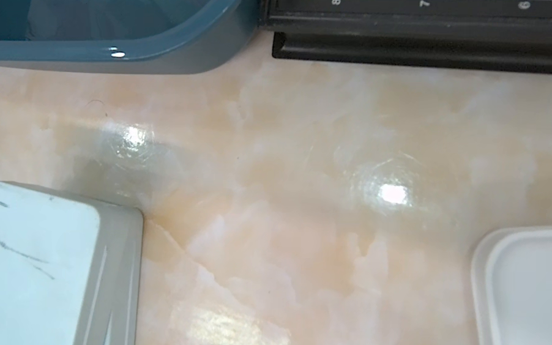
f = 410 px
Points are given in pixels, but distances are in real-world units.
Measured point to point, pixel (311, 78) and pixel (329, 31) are 0.036 metres apart.
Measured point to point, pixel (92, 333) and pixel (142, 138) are 0.097 metres apart.
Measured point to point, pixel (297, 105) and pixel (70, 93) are 0.137 metres apart.
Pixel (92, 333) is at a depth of 0.180 metres.
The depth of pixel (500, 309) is 0.185 metres.
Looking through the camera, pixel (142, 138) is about 0.226 metres away.
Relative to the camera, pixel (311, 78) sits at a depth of 0.212 metres.
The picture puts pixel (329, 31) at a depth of 0.178 metres.
